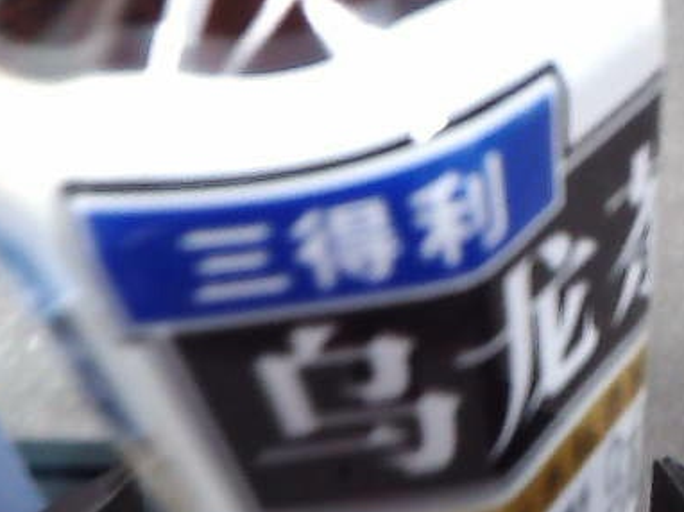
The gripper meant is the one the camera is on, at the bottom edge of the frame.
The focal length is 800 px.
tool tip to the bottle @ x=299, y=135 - 3 inches.
